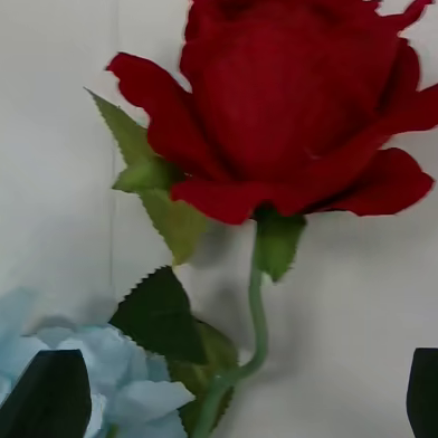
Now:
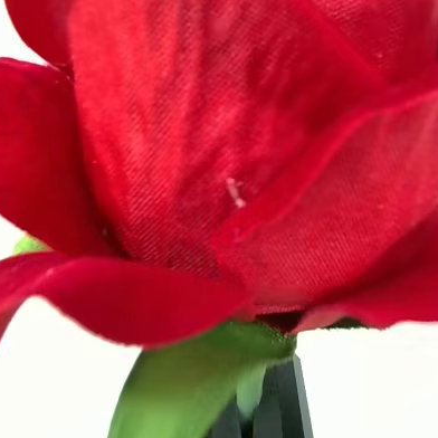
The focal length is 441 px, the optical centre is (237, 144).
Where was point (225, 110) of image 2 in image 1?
moved
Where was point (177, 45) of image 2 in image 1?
moved
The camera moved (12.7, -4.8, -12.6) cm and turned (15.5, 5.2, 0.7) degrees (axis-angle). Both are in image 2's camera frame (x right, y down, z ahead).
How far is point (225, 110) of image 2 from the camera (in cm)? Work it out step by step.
In image 1: it moved, so can't triangulate
Depth by eye ~ 7.2 cm
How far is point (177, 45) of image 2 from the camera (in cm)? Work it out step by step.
In image 1: it moved, so can't triangulate
Depth by eye ~ 6.9 cm
